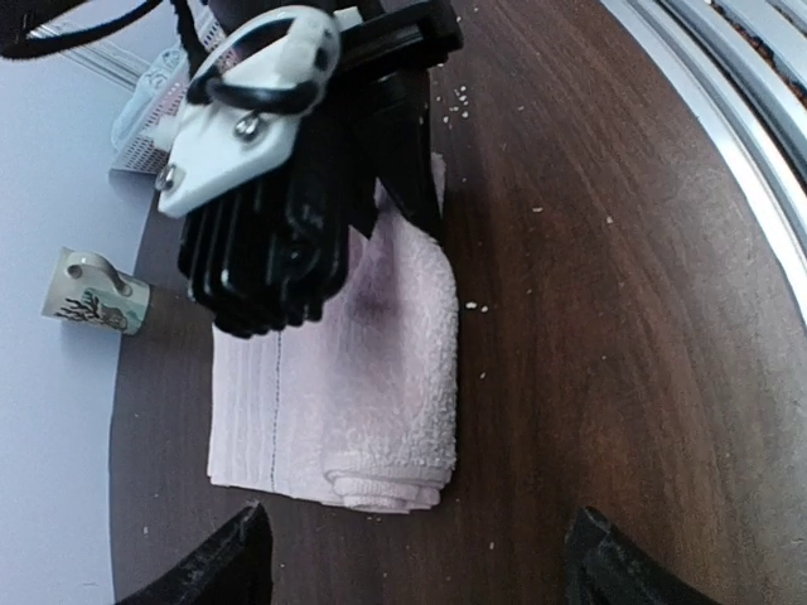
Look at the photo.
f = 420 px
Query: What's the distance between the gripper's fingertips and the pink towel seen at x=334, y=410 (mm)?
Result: 63 mm
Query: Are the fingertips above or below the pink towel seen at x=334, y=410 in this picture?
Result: below
